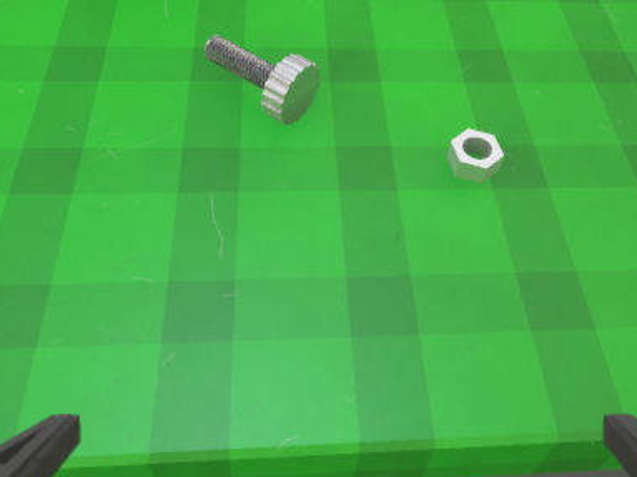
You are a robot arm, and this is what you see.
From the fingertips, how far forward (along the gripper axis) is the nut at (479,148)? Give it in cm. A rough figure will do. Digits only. 13
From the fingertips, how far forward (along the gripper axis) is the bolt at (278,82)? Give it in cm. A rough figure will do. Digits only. 12
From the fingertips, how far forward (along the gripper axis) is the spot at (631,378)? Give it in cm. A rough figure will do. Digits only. 8
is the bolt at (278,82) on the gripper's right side Nope.
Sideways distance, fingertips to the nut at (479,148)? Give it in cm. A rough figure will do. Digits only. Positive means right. 5
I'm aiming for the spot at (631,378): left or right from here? right
